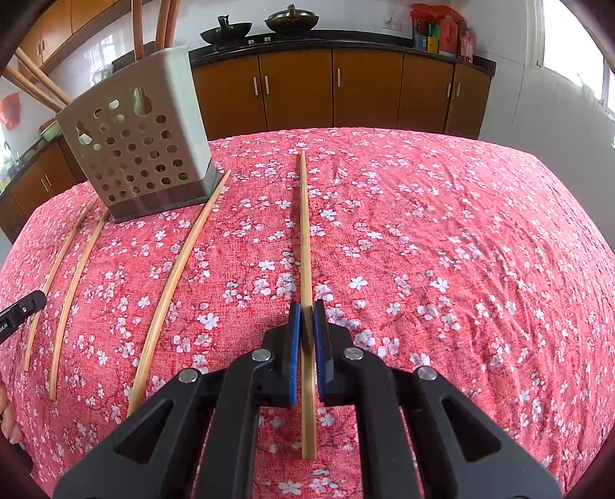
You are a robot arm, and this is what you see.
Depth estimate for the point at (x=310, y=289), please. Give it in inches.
It's roughly 5.3 inches from the lens.
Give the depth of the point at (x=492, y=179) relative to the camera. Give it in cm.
Approximately 22.5 centimeters.
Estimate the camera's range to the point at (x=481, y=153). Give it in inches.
Depth: 10.8 inches.
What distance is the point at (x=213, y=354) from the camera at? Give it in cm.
Close to 11.4 centimeters.
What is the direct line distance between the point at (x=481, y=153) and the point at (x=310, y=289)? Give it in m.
Roughly 0.348 meters.
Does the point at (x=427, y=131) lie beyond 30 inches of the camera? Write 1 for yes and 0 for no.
1
